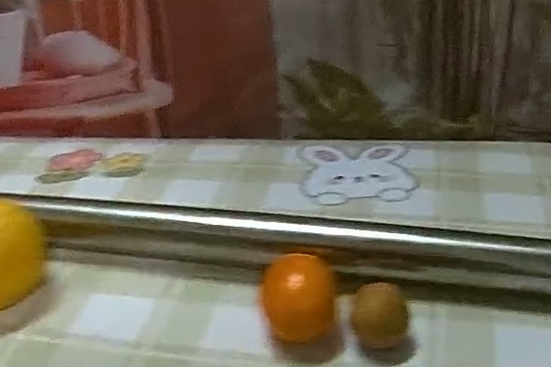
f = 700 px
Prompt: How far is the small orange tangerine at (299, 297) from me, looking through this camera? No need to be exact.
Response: Roughly 29 centimetres.

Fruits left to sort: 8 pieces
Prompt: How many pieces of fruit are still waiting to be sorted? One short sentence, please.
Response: There are 8 pieces left to sort.

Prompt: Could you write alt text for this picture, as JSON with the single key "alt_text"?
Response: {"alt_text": "Round fruits and a shiny metal pole on a checkered surface decorated with a cartoon bunny"}

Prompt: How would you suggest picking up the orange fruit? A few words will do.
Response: Gently, without squeezing it.

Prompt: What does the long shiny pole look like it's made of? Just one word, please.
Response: Metal

